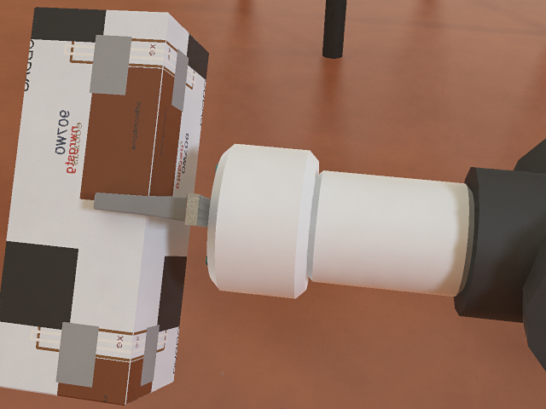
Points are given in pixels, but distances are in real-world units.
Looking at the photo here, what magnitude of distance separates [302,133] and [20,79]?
0.37m

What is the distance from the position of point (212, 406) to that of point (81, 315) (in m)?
0.15

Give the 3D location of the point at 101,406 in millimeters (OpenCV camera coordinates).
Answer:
(-105, 124, 471)

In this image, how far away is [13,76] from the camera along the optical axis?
0.95 meters

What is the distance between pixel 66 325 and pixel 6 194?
0.38 meters

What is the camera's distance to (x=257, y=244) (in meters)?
0.35

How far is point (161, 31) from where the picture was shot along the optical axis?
13.93 inches

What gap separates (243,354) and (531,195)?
24.4 centimetres

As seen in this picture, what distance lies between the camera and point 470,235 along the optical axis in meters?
0.35

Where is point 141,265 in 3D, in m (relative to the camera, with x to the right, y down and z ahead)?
(-0.060, 0.028, 0.348)

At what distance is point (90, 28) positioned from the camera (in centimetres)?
36.1

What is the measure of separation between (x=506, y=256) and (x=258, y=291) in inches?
4.53

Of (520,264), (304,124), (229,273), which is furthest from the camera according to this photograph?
(304,124)

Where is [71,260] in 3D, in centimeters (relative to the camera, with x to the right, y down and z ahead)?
(-9.3, 2.6, 35.4)

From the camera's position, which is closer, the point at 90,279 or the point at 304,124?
the point at 90,279

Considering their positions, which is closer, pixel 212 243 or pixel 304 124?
pixel 212 243

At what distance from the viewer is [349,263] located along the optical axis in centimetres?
35.4

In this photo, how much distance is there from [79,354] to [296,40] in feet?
2.72

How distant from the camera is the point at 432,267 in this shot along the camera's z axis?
1.145 ft

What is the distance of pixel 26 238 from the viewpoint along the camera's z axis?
0.36 metres

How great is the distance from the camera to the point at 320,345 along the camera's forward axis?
52.7cm

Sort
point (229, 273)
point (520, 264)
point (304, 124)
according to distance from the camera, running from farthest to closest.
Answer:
point (304, 124) → point (229, 273) → point (520, 264)
